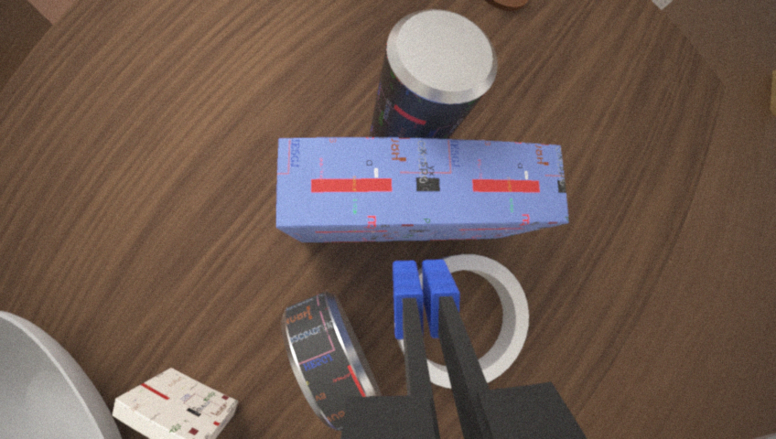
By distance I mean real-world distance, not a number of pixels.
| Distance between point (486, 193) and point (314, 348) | 11.8 cm |
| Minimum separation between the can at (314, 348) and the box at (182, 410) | 7.1 cm |
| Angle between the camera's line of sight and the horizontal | 80° |
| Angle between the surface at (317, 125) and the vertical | 90° |
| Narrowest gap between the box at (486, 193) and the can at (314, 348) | 3.3 cm |
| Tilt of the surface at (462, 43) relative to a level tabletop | 0° |
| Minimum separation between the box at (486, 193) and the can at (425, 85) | 0.7 cm |
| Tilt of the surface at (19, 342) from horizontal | 40° |
